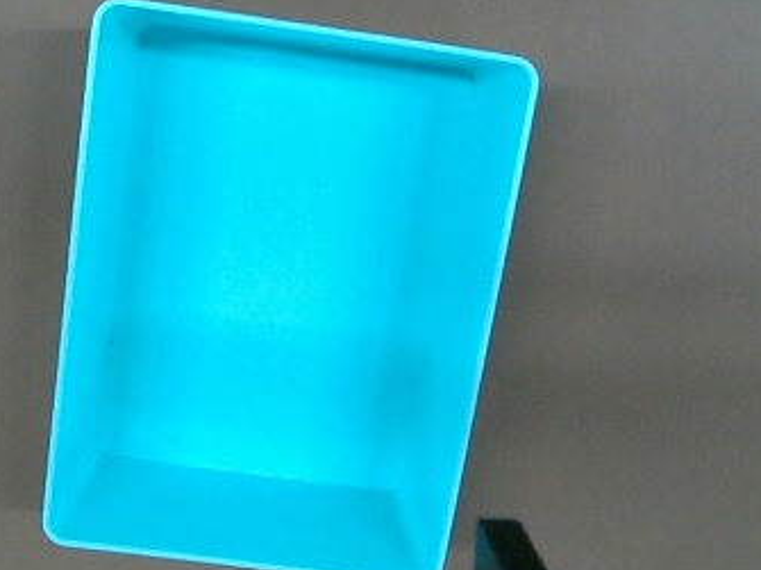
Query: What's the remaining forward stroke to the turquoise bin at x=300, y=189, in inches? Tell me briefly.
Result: 16.3 inches in the pointing direction.
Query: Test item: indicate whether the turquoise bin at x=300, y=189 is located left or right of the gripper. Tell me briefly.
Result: Confirmed: right.
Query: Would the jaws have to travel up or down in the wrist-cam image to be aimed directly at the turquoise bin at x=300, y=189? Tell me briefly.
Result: Up in the wrist-cam view.
